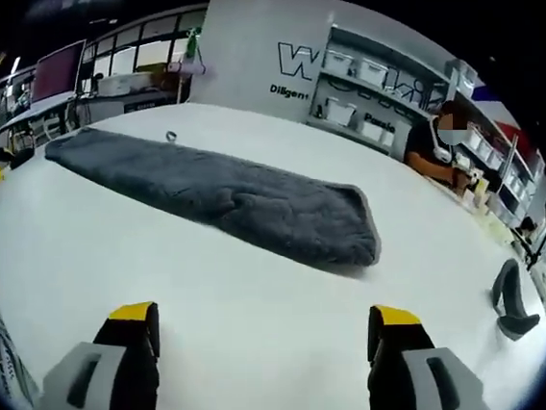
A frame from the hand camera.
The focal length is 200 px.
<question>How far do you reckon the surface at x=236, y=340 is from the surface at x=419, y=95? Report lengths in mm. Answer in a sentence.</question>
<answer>The vector from the surface at x=236, y=340 to the surface at x=419, y=95 has a length of 3183 mm.</answer>
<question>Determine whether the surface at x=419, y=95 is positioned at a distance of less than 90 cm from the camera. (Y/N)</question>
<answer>N.</answer>
